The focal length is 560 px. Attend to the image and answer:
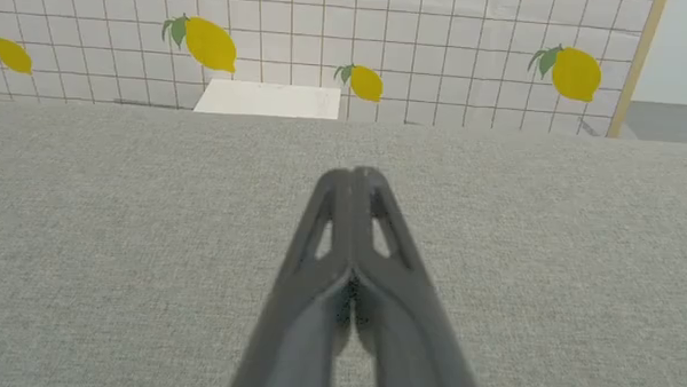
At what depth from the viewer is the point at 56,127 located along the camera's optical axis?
1.274 ft

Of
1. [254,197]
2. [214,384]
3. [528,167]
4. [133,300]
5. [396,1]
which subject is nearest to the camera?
[214,384]

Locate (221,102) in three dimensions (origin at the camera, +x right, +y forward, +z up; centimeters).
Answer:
(-19.5, 88.5, 14.6)

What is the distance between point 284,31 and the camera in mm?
885

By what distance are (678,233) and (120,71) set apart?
0.87m

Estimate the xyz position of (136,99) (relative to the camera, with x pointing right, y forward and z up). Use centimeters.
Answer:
(-36.4, 97.3, 16.7)

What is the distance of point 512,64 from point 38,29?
2.550 feet

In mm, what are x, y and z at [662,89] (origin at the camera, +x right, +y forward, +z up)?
(635, 1122, 208)

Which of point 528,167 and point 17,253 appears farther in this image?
point 528,167

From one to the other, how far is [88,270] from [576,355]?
0.737 feet

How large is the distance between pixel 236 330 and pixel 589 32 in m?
0.81

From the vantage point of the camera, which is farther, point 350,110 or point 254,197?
point 350,110

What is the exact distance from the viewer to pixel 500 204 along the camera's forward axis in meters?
0.33

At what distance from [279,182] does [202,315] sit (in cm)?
11.1

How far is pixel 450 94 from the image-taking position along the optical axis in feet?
3.08

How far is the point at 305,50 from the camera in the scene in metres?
0.90

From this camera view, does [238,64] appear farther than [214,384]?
Yes

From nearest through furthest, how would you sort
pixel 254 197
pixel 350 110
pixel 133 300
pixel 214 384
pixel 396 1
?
pixel 214 384, pixel 133 300, pixel 254 197, pixel 396 1, pixel 350 110

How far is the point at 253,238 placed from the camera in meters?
0.30

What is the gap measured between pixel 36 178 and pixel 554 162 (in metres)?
0.33

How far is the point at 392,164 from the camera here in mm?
366

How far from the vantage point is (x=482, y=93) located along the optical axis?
93.4 centimetres

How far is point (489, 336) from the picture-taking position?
251 millimetres
